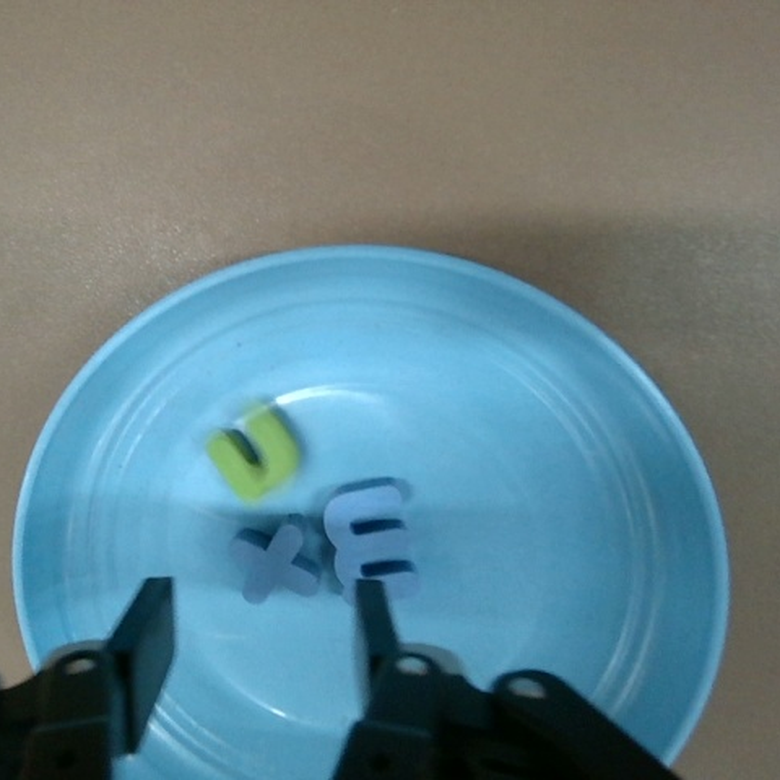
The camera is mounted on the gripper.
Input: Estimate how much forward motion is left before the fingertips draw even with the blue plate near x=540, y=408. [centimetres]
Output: 1.4
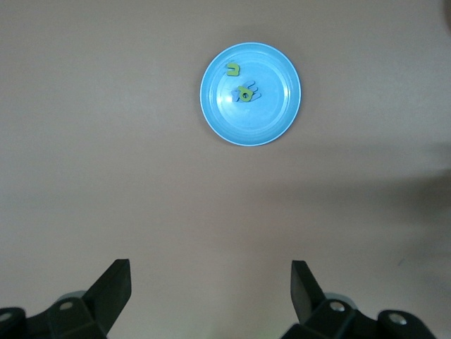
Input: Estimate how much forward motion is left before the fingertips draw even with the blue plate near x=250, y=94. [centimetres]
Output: 40.1
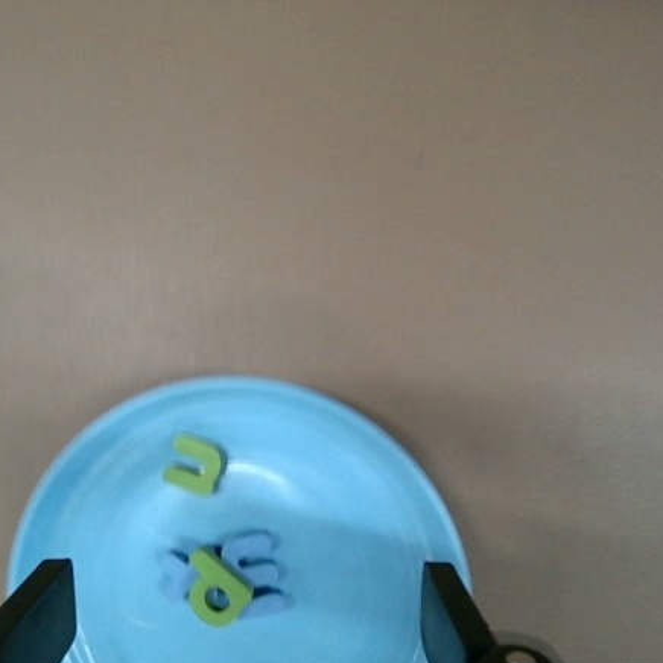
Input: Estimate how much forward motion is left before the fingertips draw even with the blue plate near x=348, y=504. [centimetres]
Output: 9.6
